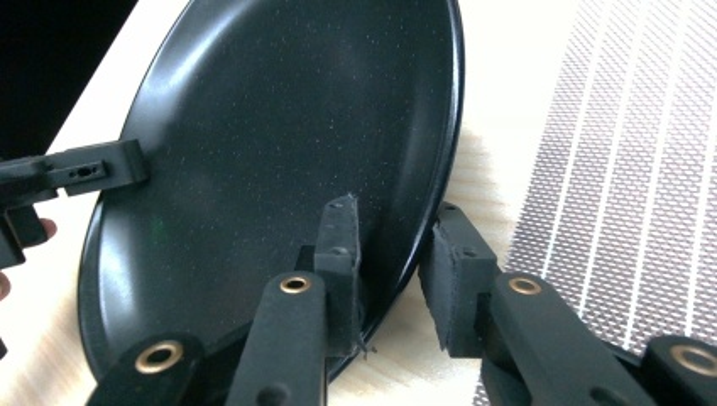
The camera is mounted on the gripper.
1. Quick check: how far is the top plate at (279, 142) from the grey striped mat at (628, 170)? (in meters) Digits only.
0.144
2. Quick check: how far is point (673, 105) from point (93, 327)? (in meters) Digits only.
0.271
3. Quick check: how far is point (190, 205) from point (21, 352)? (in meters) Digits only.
0.211
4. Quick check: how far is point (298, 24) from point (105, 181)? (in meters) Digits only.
0.133
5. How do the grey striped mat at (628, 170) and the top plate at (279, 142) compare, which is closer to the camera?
grey striped mat
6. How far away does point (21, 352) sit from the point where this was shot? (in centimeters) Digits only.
27.5
